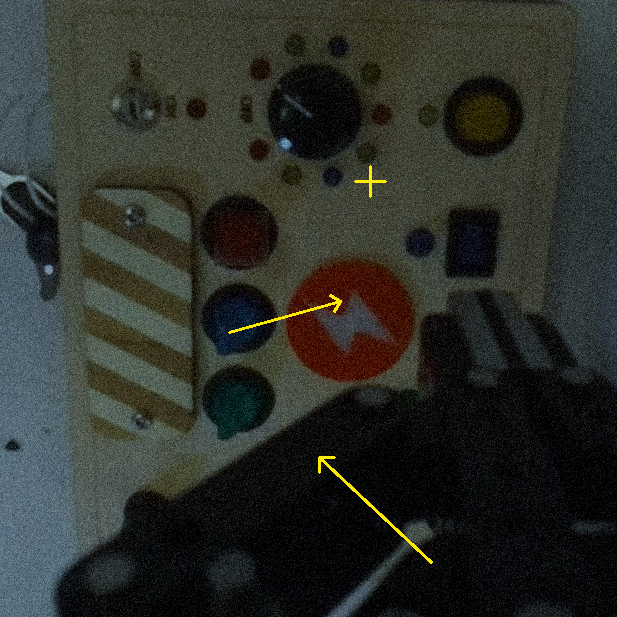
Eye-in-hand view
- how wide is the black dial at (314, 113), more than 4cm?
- No.
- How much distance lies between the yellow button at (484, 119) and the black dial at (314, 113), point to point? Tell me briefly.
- About 5.0cm, straight-line.
